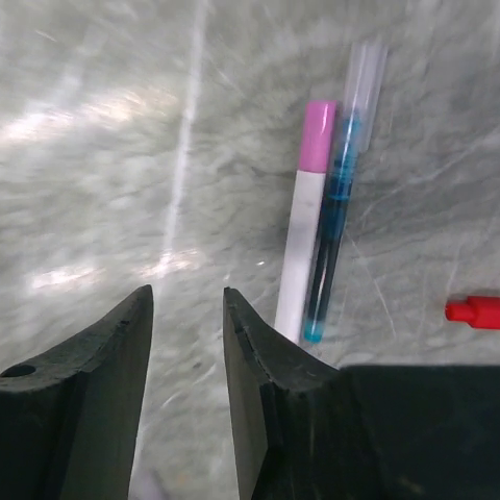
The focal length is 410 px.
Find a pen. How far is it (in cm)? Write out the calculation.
Location: (363, 80)
Opposite edges: (314, 342), (371, 42)
Apparent span = √((371 − 314)² + (342 − 42)²) = 305 px
Physical span ≈ 14.3 cm
Depth = focal length × physical span ÷ apparent span = 410 × 14.3 ÷ 305 = 19.2 cm
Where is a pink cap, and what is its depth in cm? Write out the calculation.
Location: (321, 111)
Opposite edges: (312, 172), (321, 101)
Apparent span = √((321 − 312)² + (172 − 101)²) = 72 px
Physical span ≈ 3.1 cm
Depth = focal length × physical span ÷ apparent span = 410 × 3.1 ÷ 72 = 17.7 cm
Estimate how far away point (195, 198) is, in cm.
20.4
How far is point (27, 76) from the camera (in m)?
0.197
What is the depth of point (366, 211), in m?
0.196
